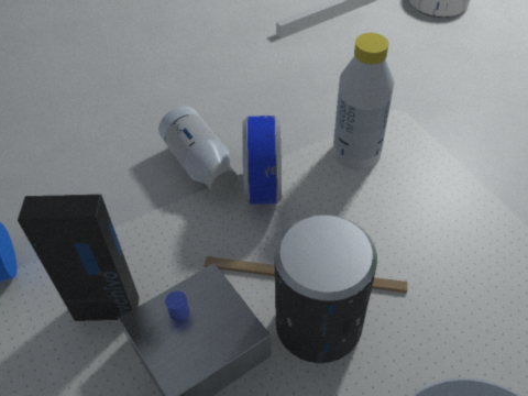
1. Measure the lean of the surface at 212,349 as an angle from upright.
90°.
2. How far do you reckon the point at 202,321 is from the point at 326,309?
110 mm.
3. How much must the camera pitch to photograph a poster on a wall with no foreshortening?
50°.
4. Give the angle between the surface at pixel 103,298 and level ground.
90°.
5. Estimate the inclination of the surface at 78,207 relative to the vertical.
90°.
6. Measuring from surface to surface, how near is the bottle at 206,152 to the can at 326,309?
129 mm.
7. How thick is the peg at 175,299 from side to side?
17 mm.
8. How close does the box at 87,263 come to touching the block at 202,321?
12 mm.
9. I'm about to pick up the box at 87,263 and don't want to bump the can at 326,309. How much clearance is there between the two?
120 mm.
